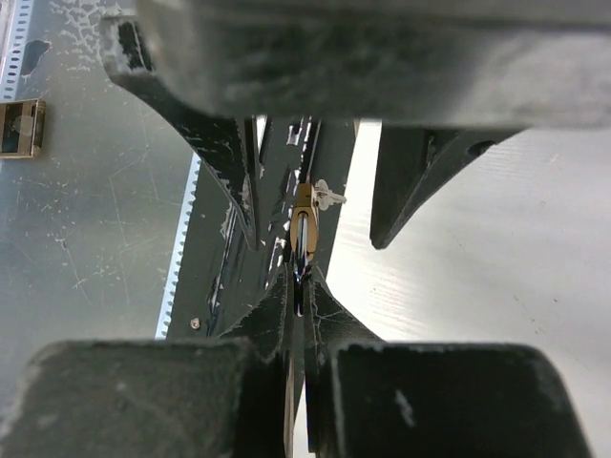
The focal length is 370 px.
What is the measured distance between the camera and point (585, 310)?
25.5 cm

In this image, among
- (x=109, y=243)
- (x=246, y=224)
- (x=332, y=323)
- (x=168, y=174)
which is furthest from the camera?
(x=109, y=243)

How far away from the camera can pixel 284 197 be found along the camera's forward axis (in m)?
0.35

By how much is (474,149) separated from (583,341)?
0.737 feet

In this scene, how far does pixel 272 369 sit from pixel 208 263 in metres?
0.34

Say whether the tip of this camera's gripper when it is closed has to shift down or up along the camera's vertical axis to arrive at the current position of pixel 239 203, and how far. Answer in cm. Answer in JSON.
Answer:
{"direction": "up", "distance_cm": 2.6}

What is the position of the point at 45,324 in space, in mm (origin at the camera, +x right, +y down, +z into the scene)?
(-329, 120, 467)

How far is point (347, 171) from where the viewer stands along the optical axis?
1.089ft

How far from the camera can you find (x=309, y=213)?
16.6cm

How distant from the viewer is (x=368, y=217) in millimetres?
320

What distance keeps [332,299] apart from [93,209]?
43.2cm

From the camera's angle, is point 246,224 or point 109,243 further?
point 109,243

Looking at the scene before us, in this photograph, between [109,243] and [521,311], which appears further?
[109,243]

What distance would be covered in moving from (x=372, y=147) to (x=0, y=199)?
0.53m

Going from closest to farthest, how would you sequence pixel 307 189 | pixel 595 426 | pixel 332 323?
pixel 332 323 → pixel 307 189 → pixel 595 426

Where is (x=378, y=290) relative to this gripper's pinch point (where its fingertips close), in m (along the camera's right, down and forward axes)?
(0.063, 0.034, 0.163)

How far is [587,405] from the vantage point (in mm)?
252

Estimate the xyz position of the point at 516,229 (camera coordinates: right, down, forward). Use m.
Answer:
(0.157, -0.001, 0.275)

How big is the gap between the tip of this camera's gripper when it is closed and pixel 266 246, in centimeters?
20.7

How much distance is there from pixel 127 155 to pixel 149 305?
17.5 centimetres

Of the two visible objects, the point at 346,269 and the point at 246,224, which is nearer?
the point at 246,224

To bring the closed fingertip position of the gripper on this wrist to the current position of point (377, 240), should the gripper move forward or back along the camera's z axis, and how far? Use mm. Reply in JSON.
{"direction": "forward", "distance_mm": 24}

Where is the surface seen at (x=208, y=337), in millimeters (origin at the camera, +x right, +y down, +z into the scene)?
(-96, 106, 369)

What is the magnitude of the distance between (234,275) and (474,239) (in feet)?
0.71

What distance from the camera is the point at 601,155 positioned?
0.843ft

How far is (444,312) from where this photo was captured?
0.954 ft

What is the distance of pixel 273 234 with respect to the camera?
35.2 cm
